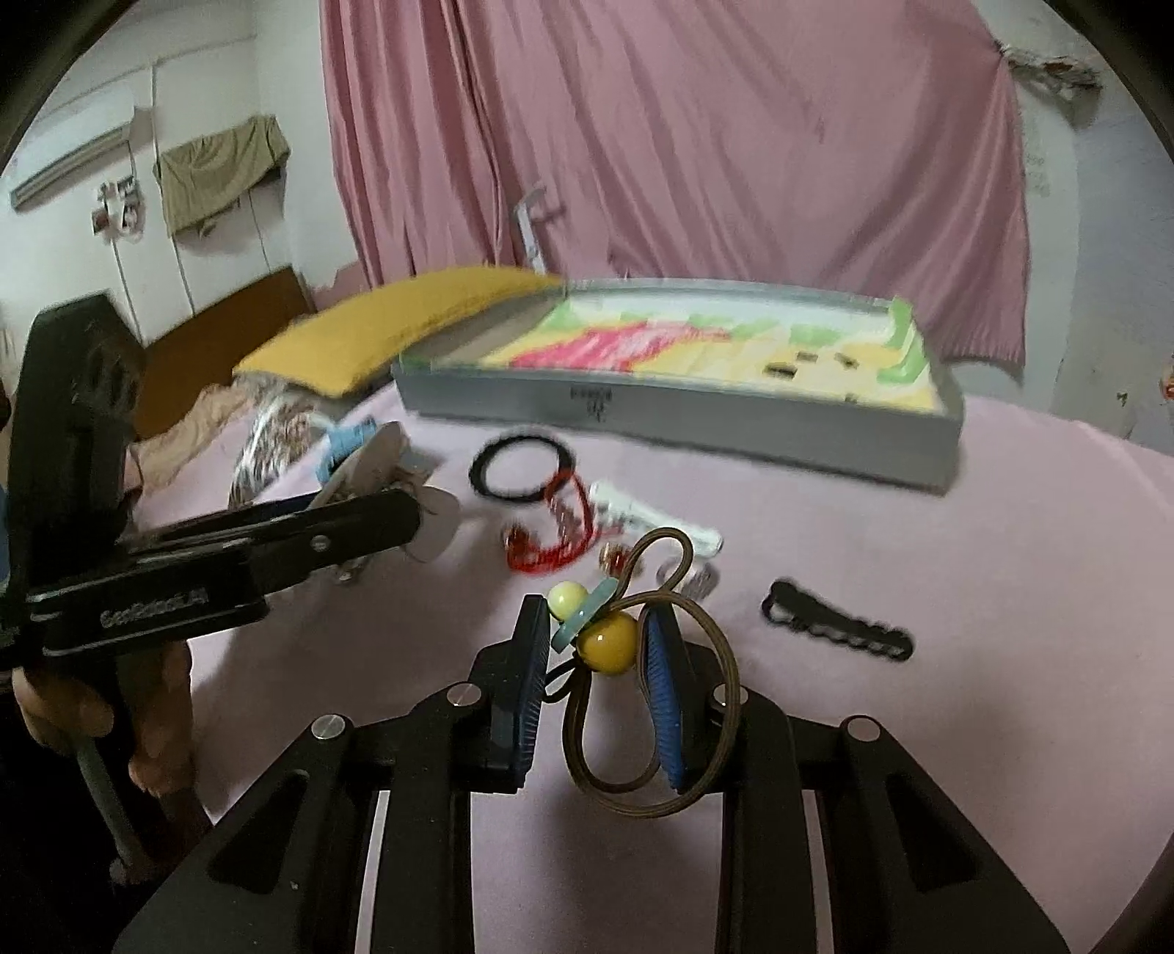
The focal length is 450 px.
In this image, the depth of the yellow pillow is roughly 55 centimetres.
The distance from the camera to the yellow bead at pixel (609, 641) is 10 centimetres.
